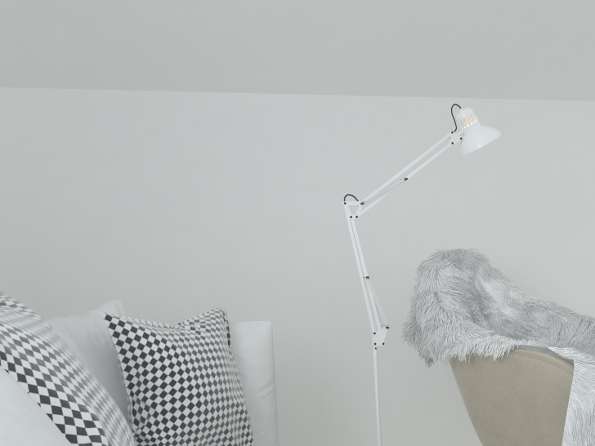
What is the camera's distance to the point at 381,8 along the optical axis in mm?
2639

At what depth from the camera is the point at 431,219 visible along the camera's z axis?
9.88 feet

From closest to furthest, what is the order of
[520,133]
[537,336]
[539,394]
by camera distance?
1. [539,394]
2. [537,336]
3. [520,133]

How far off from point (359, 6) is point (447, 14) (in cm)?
35

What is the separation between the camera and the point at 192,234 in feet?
9.06

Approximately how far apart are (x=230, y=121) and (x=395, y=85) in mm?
691

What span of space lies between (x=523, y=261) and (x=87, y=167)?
1.83 meters

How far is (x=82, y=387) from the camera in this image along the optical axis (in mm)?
1199

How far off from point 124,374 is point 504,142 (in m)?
2.05

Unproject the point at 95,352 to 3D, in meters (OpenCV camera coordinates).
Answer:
(-0.49, 0.31, 1.75)

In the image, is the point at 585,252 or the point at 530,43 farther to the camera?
the point at 585,252

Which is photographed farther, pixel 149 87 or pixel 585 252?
pixel 585 252

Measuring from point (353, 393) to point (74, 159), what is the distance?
139 centimetres

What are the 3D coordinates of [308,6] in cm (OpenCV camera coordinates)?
(4, -76, 258)

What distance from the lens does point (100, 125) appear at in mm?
2710

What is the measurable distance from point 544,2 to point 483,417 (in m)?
1.60

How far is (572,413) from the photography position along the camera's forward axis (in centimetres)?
171

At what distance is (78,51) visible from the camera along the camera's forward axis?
256 centimetres

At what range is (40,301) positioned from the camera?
2.60m

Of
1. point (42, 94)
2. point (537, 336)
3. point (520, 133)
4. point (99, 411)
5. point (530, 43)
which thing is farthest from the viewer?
point (520, 133)

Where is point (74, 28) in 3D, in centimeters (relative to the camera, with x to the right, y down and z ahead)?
(-75, -66, 249)

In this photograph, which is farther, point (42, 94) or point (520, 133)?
point (520, 133)

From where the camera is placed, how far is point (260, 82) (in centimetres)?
283
